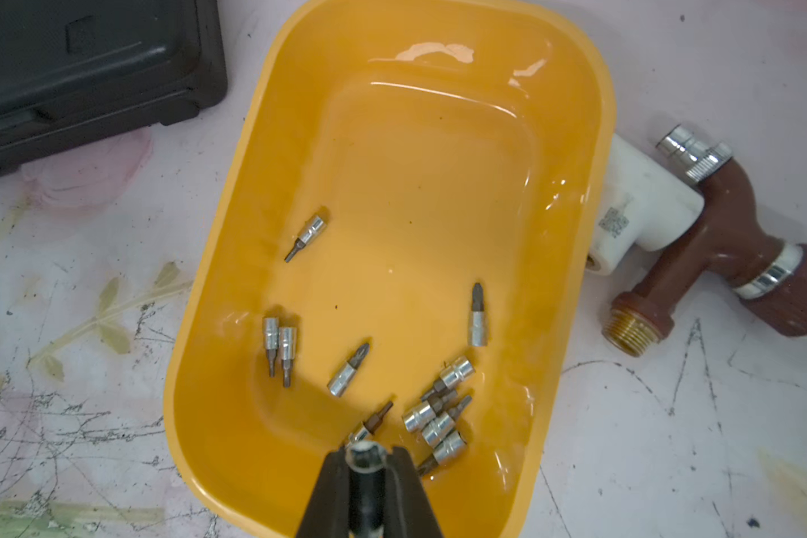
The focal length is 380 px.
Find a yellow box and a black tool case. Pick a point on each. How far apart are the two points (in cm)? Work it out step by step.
Yellow box: at (430, 124), depth ≈ 23.6 cm
Black tool case: at (37, 34), depth ≈ 21.9 cm
Difference across the image ≈ 23.3 cm
Depth difference = 23.6 − 21.9 = 1.7 cm
Straight-line distance = √(difference across the image² + depth difference²) = √(23.3² + 1.7²) = 23.4 cm
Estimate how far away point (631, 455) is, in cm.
20.1
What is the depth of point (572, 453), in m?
0.20
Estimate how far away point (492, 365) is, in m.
0.21
